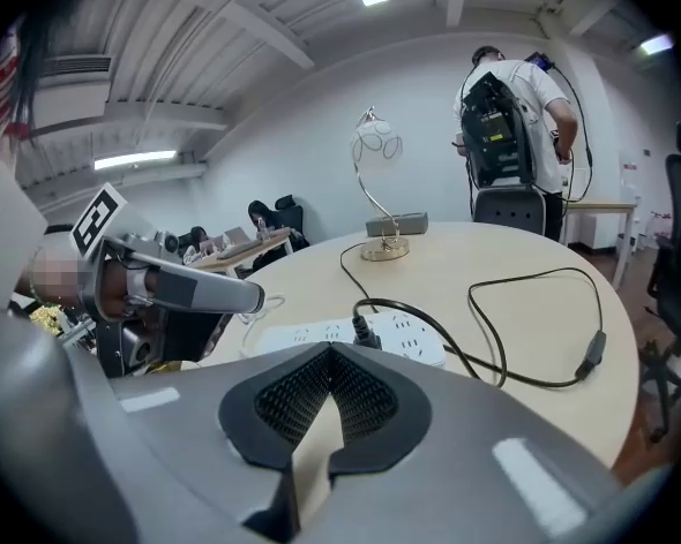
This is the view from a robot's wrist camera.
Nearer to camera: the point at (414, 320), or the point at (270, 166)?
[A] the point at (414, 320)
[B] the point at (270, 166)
A

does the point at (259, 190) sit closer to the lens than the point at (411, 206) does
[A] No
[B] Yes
A

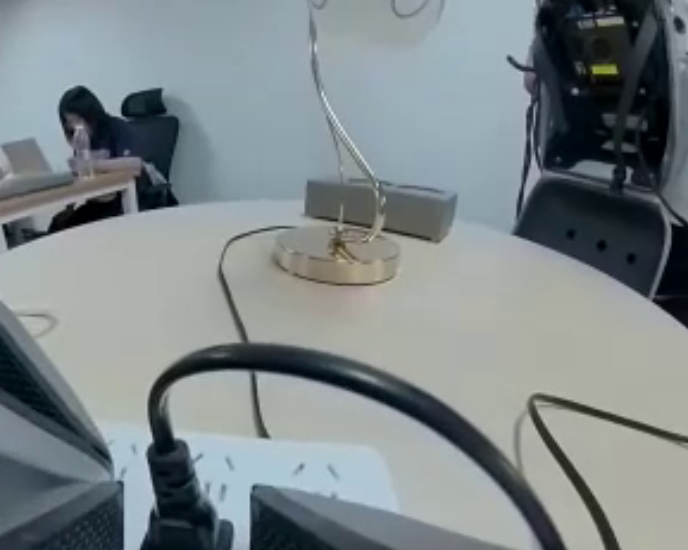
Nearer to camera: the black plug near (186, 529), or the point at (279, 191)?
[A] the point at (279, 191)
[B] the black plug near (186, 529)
B

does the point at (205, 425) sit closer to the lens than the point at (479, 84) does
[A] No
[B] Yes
B

